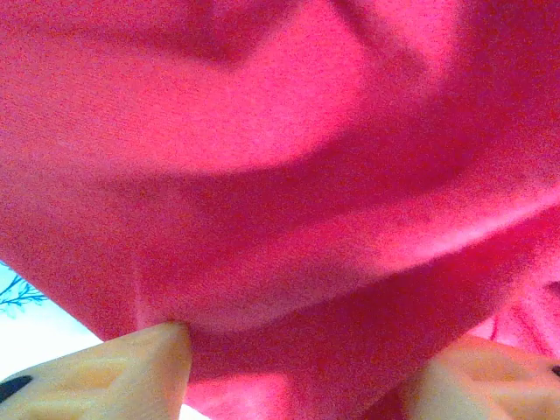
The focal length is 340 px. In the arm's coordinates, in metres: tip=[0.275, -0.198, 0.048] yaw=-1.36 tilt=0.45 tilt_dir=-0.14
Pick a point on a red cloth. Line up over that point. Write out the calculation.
Red cloth: pixel (316, 181)
Spot straight below the gripper: (289, 335)
Error right in the image ≈ 0.007 m
Error up in the image ≈ 0.041 m
Image right, in the arm's axes = (cos(yaw), sin(yaw)) = (cos(-1.36), sin(-1.36)) = (0.209, -0.978)
Image up, in the arm's axes = (-sin(yaw), cos(yaw)) = (0.978, 0.209)
Move = error right · image right + error up · image up = 0.007 · (0.209, -0.978) + 0.041 · (0.978, 0.209) = (0.042, 0.002) m
Target = tip + move = (0.275, -0.198) + (0.042, 0.002) = (0.317, -0.196) m
Length of the move = √(0.042² + 0.002²) = 0.042 m
Lined up already (within 0.02 m)? 0.042 ≥ 0.02, so no
